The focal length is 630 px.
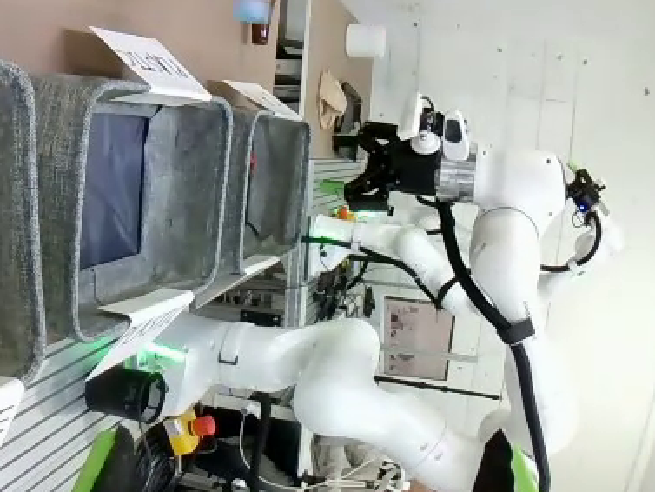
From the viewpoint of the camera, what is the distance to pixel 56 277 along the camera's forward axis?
0.472 metres

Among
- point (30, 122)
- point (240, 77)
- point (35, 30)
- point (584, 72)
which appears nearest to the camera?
point (30, 122)

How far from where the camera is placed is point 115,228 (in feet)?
2.209

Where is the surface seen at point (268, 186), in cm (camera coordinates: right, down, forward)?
(-10.0, -10.2, 107.7)

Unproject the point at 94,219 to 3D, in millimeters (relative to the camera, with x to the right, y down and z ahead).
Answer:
(-244, -30, 633)

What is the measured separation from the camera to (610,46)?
3075 mm

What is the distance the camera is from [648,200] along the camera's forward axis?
124.22 inches

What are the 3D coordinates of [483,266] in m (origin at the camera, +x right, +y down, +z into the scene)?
(0.207, 0.025, 0.818)

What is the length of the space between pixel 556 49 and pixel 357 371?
9.277 feet

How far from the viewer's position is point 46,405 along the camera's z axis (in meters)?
0.782

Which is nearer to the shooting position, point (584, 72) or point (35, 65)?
point (35, 65)

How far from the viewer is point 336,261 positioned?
2.236m

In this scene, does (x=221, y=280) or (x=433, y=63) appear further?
(x=433, y=63)

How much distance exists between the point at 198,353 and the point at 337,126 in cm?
154.6

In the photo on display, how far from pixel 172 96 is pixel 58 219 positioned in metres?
0.176

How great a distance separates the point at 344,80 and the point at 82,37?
192.4 cm

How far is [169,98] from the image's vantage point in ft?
1.915

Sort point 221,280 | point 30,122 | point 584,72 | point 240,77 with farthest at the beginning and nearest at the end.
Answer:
point 584,72 > point 240,77 > point 221,280 > point 30,122

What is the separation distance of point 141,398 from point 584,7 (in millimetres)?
3144

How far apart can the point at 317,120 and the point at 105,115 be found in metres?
1.527

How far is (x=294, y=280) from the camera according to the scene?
2172 millimetres

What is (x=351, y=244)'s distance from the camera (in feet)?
7.392

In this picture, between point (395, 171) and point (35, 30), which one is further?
point (395, 171)
